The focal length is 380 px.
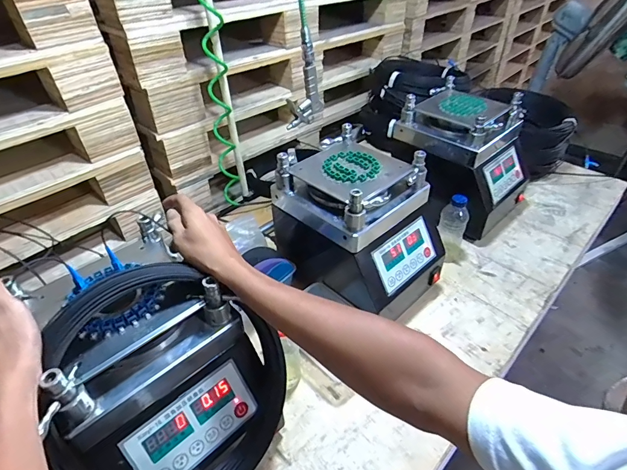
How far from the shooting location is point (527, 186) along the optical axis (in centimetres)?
112.3

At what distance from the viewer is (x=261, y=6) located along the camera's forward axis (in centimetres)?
104.0

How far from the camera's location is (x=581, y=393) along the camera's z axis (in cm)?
157.4

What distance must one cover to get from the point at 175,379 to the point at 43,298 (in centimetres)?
19.5

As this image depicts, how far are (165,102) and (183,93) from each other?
0.177ft

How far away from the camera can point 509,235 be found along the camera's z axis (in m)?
0.994

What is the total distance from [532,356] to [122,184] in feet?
5.656

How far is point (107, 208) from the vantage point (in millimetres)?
949

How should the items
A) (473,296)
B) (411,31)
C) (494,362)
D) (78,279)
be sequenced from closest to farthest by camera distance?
(78,279)
(494,362)
(473,296)
(411,31)

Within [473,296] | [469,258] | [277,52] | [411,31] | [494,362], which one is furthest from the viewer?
[411,31]

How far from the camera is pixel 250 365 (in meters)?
0.515

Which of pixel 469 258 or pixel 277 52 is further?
pixel 277 52

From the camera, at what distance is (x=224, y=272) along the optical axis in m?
0.436

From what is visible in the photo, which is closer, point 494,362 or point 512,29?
point 494,362

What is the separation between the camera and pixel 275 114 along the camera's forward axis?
55.09 inches

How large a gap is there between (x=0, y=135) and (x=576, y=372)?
2108 mm

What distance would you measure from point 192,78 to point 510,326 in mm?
934

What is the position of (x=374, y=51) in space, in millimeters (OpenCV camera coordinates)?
(244, -731, 1516)

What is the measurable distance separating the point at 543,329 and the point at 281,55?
5.311ft

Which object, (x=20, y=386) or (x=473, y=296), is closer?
(x=20, y=386)

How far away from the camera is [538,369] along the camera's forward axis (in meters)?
1.608

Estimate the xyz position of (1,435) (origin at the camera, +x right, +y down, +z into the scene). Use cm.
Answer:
(-23.1, 14.8, 28.2)

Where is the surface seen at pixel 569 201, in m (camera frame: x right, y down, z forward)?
(0.751, -0.098, 1.118)
